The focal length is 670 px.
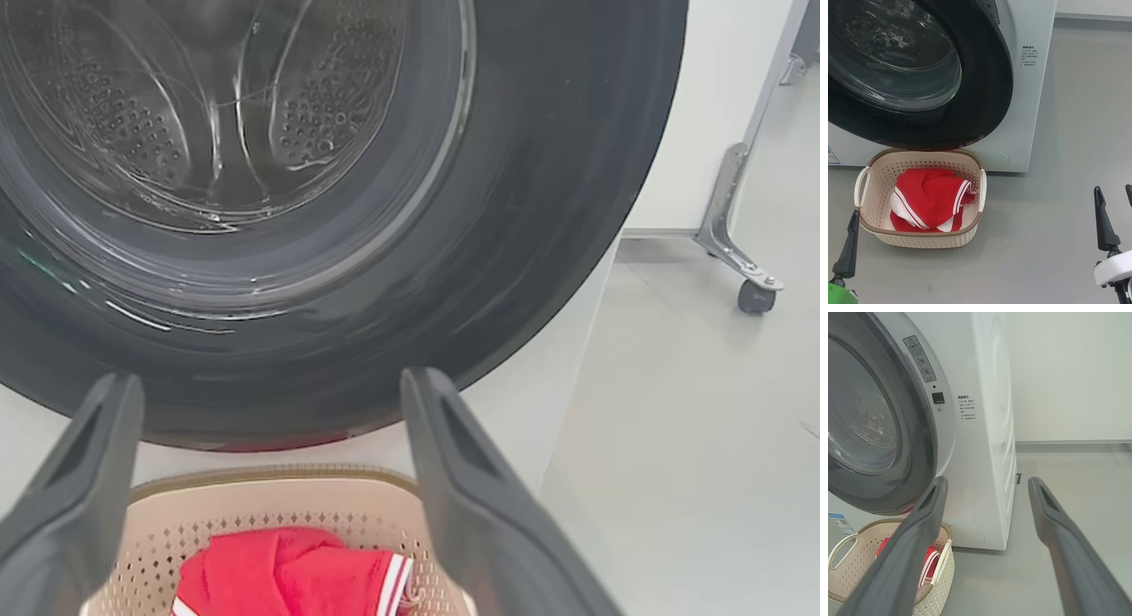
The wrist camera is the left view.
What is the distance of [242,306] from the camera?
1.492 ft

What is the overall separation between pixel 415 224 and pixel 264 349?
0.133 meters

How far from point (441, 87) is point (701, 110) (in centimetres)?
89.4

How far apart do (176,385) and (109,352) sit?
0.052 meters

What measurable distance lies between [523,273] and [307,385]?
15.8 centimetres

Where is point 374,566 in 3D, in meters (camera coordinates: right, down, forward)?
(-0.025, 0.184, 0.478)

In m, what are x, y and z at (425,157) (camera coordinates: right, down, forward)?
(0.008, -0.092, 0.422)

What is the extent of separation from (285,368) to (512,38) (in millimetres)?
246

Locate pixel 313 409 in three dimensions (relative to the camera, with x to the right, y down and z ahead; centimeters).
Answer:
(-6.6, 7.0, 45.7)

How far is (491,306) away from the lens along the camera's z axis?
42.9 cm

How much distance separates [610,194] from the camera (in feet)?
1.279

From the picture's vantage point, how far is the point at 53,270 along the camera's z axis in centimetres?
41.0

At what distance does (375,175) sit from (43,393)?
0.900ft

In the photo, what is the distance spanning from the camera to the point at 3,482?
47.2cm

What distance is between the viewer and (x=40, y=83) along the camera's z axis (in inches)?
16.26

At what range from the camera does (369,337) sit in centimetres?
46.1

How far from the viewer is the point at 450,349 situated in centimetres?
43.8

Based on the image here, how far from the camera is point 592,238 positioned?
39.9 centimetres
